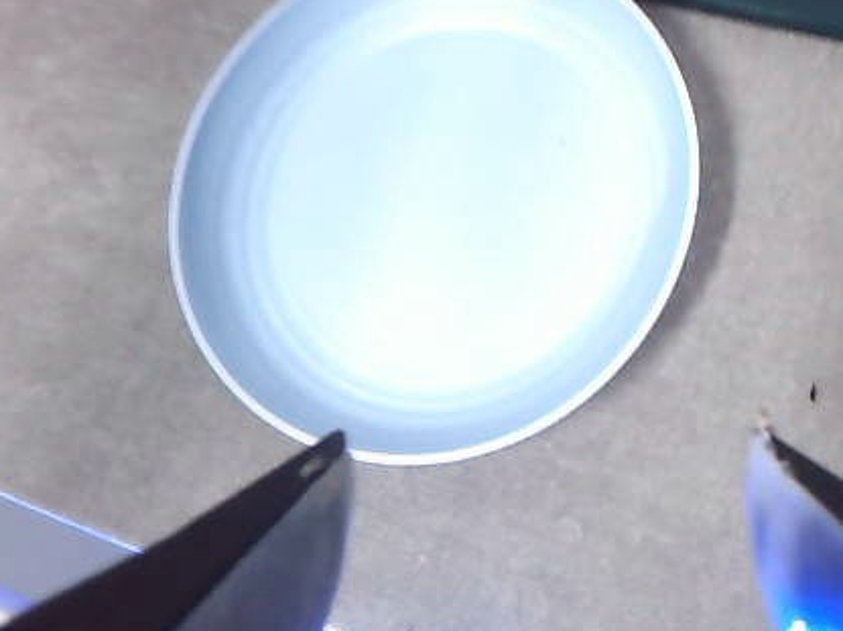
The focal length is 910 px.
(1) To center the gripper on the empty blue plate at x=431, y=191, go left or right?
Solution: Left
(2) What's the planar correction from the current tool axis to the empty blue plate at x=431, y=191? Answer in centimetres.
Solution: Left 4.7 centimetres, down 2.6 centimetres
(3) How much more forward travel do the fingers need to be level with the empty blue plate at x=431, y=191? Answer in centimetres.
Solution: 24.4 centimetres
